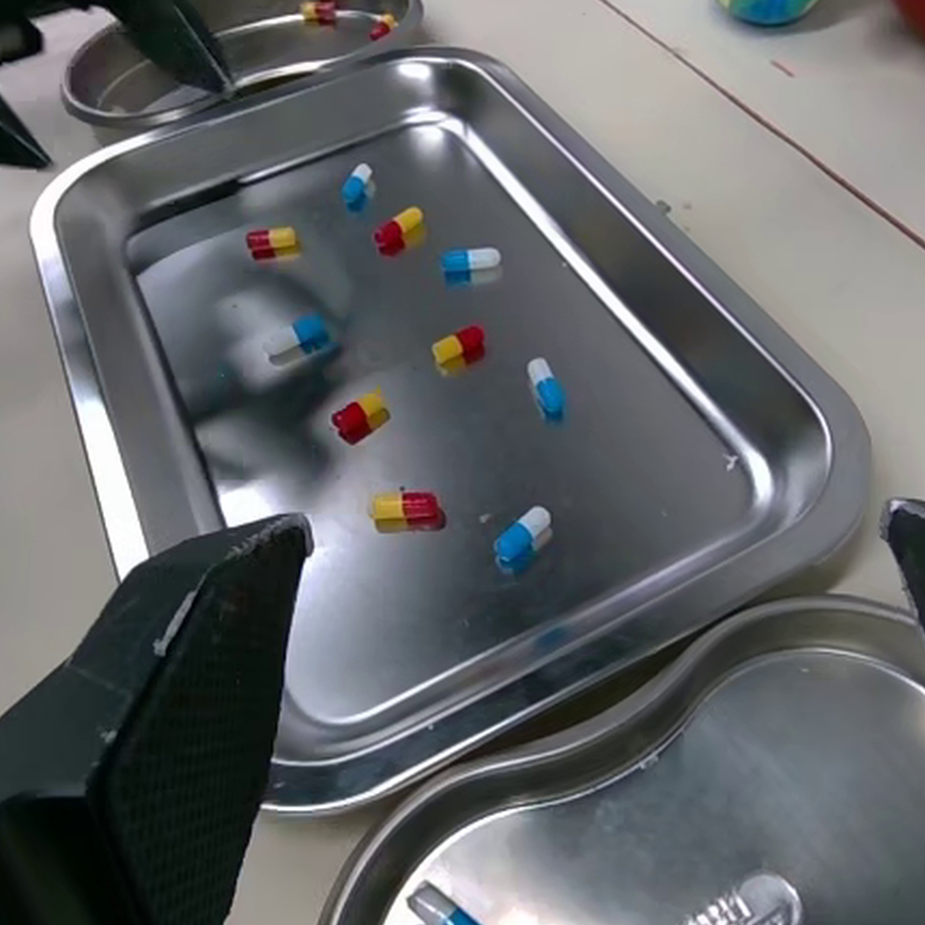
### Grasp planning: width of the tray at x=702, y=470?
8.3 inches.

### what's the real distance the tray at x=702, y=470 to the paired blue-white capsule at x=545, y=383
2.3 inches.

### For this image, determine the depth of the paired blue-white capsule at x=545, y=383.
11.0 inches.

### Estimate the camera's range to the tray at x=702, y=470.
10.3 inches.

